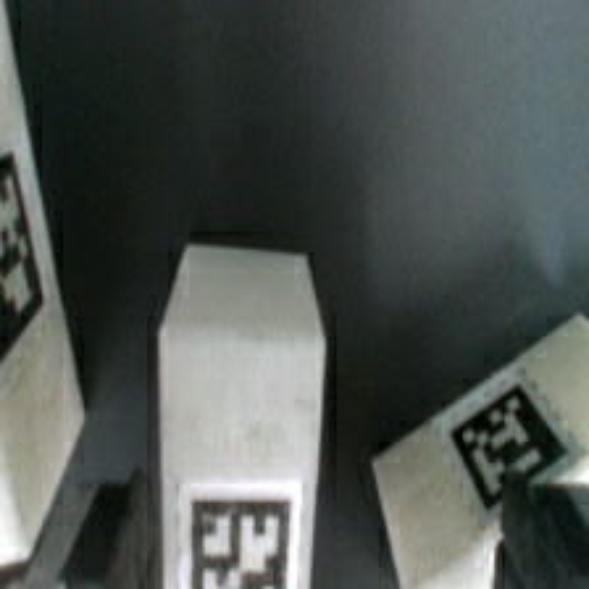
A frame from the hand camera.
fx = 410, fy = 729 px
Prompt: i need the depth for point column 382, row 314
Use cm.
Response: approx. 11.3 centimetres

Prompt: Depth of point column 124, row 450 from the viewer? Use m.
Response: approx. 0.113 metres

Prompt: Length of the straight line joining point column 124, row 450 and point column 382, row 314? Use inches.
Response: approx. 2.9 inches

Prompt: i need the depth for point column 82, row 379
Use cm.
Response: approx. 10.8 centimetres

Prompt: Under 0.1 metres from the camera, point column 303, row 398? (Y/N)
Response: Y

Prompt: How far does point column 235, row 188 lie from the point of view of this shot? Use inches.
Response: approx. 4.0 inches

